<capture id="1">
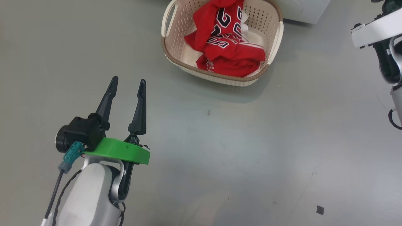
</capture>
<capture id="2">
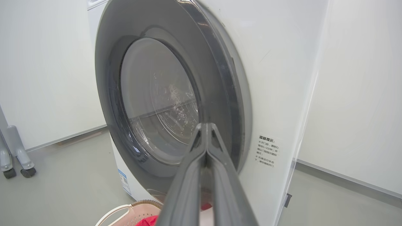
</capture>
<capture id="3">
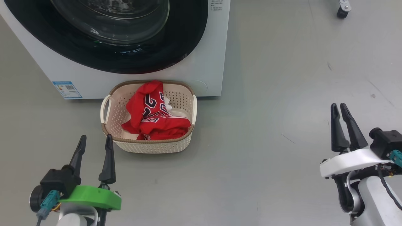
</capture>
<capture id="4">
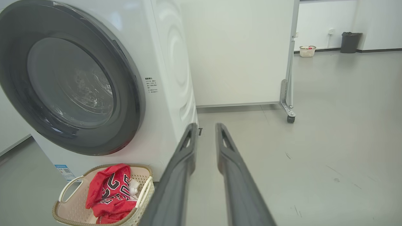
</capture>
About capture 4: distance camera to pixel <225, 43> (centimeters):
91.7
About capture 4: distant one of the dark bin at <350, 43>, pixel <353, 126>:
dark bin at <350, 43>
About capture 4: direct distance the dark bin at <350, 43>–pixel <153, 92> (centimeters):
352.8
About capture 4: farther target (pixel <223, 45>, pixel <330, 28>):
pixel <330, 28>
